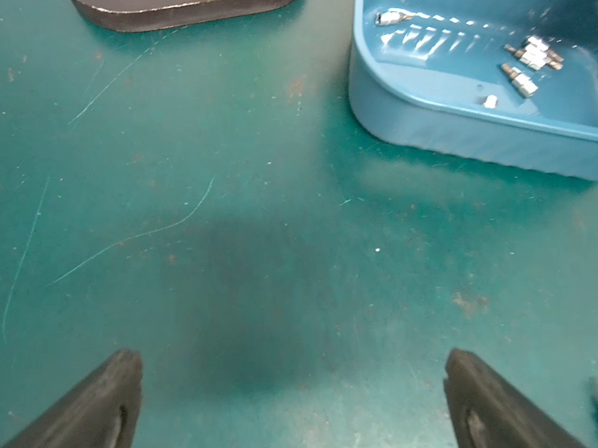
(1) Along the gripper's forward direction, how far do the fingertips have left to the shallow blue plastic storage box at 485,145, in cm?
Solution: 13.4 centimetres
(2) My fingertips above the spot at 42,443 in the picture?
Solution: yes
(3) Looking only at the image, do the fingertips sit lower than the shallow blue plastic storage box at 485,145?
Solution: yes
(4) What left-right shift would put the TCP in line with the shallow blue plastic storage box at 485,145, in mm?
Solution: right by 123 millimetres
